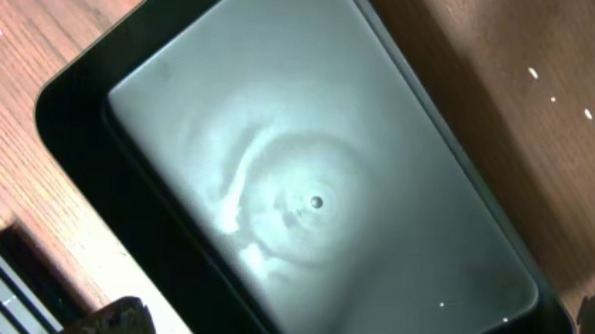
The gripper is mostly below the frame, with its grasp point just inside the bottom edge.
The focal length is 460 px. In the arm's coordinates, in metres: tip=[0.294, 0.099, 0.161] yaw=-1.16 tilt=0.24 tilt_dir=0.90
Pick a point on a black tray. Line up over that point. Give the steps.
Black tray: at (353, 285)
Where the gripper would land: (395, 145)
Offset right in the image ≈ -0.024 m
Offset up in the image ≈ -0.090 m
Image right, in the arm's axes = (cos(yaw), sin(yaw)) = (cos(-1.16), sin(-1.16)) = (0.399, -0.917)
Image up, in the arm's axes = (-sin(yaw), cos(yaw)) = (0.917, 0.399)
Move = offset right × image right + offset up × image up = -0.024 × (0.399, -0.917) + (-0.090) × (0.917, 0.399) = (-0.092, -0.014) m
New position = tip + move = (0.294, 0.099) + (-0.092, -0.014) = (0.202, 0.085) m
Distance to move = √((-0.092)² + (-0.014)²) = 0.093 m
Lined up to begin with (within 0.02 m)? 0.093 ≥ 0.02, so no
